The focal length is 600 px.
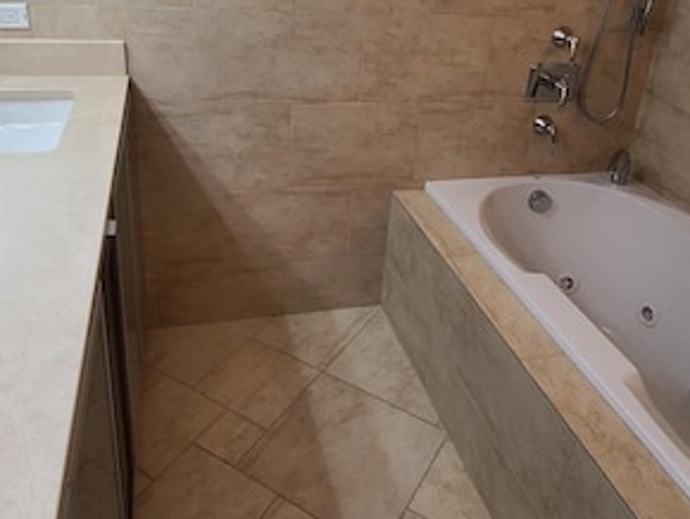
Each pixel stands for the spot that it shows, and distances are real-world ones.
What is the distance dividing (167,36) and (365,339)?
127cm

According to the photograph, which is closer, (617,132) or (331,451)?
(331,451)

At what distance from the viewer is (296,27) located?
182 centimetres

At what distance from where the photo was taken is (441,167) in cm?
220

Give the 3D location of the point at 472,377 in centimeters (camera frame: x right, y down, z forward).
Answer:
(35, 30, 174)

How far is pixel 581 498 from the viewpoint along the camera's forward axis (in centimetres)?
131

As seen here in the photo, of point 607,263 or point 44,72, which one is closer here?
point 44,72

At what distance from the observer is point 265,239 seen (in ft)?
7.27

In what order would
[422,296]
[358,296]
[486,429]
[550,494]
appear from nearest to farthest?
[550,494], [486,429], [422,296], [358,296]

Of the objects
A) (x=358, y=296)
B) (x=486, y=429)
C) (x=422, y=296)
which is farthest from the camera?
(x=358, y=296)

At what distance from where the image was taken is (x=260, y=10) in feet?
5.79

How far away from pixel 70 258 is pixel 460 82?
1499mm

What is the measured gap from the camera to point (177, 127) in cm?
192

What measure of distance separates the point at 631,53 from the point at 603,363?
1232 millimetres

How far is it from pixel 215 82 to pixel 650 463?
59.3 inches

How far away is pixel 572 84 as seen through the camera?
83.0 inches

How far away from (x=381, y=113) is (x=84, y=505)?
153 centimetres

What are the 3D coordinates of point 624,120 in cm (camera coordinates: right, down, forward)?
(108, -55, 227)

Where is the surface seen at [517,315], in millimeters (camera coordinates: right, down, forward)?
(443, 125, 1600)

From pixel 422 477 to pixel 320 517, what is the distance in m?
0.31

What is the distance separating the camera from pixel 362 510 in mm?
1732

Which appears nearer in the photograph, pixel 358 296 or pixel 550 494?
pixel 550 494

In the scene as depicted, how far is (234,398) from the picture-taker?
2.03 meters
